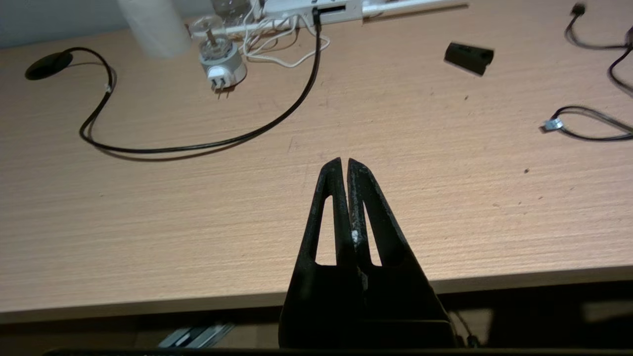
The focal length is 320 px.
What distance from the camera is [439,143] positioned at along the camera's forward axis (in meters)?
0.345

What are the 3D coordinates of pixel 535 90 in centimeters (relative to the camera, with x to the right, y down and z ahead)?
(25.1, -10.7, 36.7)

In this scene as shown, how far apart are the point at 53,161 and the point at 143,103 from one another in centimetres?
14.1

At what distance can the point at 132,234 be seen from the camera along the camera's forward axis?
1.100ft

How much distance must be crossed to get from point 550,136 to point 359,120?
0.655ft

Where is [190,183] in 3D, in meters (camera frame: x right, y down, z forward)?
(-0.145, 0.001, 0.365)

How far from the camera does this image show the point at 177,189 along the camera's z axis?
364 mm

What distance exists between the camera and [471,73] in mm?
402

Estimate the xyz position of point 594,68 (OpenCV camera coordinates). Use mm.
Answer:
(324, -134, 371)

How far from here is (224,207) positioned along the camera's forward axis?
0.337 metres

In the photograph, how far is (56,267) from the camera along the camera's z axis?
0.324m

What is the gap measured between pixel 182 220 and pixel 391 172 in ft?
0.739

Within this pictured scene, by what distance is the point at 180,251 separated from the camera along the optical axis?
0.315m

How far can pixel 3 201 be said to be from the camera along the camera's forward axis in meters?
0.397

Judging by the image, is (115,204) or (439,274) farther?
(115,204)

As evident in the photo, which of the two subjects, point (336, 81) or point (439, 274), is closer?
point (439, 274)

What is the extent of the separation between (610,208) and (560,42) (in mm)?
253

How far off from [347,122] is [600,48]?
324mm

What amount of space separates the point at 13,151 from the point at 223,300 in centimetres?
42.6

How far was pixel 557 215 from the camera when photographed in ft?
0.906
